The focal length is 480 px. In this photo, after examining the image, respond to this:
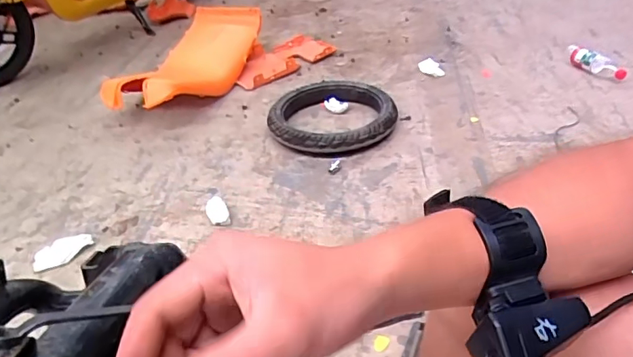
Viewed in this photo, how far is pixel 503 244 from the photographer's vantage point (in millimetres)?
257

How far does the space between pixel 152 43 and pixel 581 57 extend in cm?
166.0

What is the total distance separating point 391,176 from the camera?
1172 millimetres

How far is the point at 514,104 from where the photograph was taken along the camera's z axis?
1411 mm

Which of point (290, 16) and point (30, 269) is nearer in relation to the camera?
point (30, 269)

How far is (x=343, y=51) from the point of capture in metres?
1.799

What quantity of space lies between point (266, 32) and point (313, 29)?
0.198m

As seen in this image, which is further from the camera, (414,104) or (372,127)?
(414,104)

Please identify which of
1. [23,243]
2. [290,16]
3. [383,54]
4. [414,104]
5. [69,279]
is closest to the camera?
[69,279]

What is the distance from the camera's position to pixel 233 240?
220 mm

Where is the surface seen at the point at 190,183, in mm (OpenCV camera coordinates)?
(-310, 12, 1216)

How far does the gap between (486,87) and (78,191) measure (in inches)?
47.42

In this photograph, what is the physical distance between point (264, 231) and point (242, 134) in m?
0.397

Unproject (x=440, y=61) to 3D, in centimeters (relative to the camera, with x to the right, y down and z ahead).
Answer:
(44.2, -41.5, 168.5)

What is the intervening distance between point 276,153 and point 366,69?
587 millimetres

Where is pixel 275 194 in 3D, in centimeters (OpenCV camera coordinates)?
(-9.4, 3.7, 114.8)

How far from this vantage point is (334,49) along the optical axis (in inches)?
69.90

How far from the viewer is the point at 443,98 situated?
4.775ft

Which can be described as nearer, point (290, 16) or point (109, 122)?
point (109, 122)

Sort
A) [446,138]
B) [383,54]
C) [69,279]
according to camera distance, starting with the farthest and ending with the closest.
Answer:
[383,54]
[446,138]
[69,279]

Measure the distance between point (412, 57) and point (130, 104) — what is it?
96.4 cm

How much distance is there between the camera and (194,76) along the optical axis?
1.848 metres

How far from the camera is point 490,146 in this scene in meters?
1.252
